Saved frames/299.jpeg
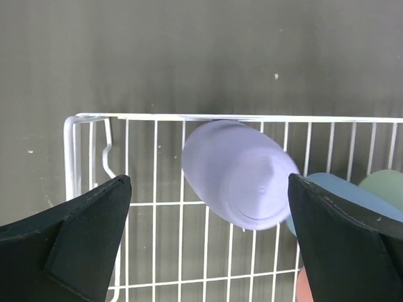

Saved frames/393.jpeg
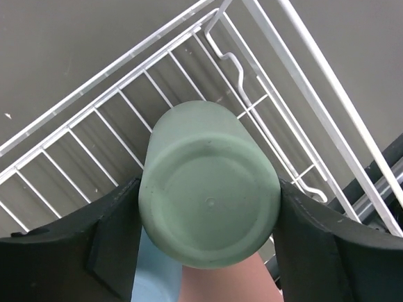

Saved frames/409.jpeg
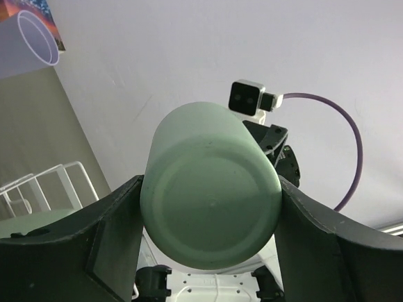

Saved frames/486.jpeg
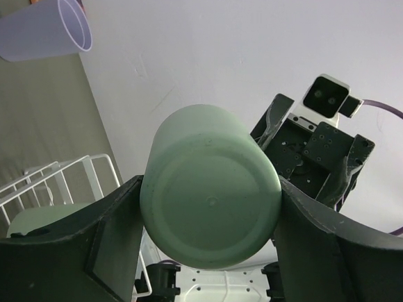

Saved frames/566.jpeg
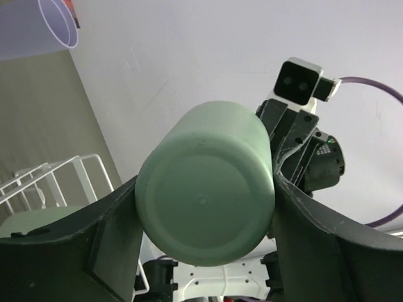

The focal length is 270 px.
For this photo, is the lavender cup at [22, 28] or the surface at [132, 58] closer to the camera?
lavender cup at [22, 28]
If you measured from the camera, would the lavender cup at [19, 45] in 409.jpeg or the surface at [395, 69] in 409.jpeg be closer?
lavender cup at [19, 45] in 409.jpeg
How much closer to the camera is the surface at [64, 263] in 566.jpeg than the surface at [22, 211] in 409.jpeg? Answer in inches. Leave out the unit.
15.3
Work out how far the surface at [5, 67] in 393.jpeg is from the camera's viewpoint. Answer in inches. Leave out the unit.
9.8
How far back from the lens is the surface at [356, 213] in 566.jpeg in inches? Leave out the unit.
32.2
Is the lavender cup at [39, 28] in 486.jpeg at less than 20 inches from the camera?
yes
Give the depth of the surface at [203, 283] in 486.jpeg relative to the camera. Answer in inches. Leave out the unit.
21.3
